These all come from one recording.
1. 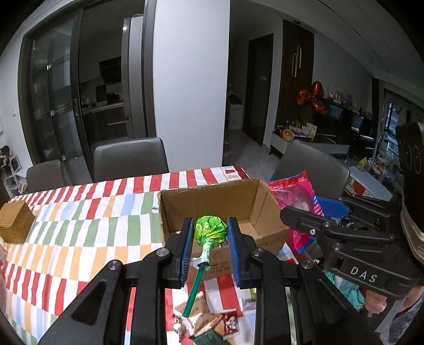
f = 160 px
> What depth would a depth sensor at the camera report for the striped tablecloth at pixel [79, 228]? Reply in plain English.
Along the camera's viewing axis, the striped tablecloth at pixel [79, 228] is 37.7 centimetres out.
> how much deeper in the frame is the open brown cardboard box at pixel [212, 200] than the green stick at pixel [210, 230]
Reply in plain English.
Depth-wise, the open brown cardboard box at pixel [212, 200] exceeds the green stick at pixel [210, 230] by 25.4 centimetres.
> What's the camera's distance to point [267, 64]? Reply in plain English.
From where the picture was taken, point [267, 64] is about 219.4 centimetres away.
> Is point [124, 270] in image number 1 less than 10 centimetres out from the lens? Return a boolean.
True
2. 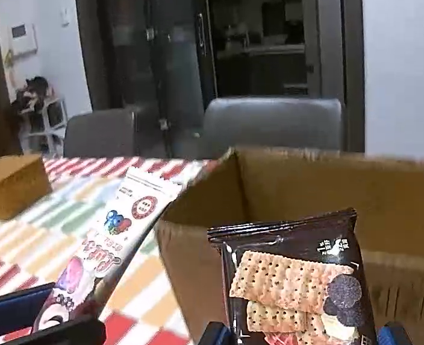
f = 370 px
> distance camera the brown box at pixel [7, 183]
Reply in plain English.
The distance from the camera to the brown box at pixel [7, 183] is 75.1 centimetres.
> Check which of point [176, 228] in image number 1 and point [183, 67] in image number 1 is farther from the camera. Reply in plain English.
Seen from the camera, of point [176, 228] in image number 1 and point [183, 67] in image number 1 the further one is point [183, 67] in image number 1.
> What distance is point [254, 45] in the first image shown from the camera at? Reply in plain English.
Looking through the camera, point [254, 45] in the first image shown is about 231.7 centimetres away.
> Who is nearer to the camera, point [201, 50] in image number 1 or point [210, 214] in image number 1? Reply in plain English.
Of the two, point [201, 50] in image number 1 and point [210, 214] in image number 1, the one nearest the camera is point [210, 214] in image number 1.
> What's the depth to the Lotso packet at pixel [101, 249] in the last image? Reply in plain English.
The camera is separated from the Lotso packet at pixel [101, 249] in the last image by 16.4 centimetres.
